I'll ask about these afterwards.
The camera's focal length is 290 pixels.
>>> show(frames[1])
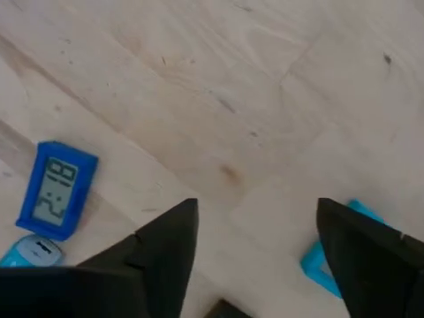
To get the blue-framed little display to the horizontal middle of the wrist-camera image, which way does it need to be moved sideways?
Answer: Right
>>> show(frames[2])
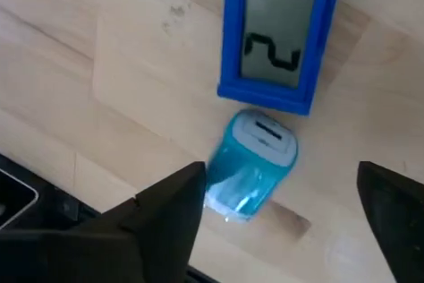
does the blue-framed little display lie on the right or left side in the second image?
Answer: Right
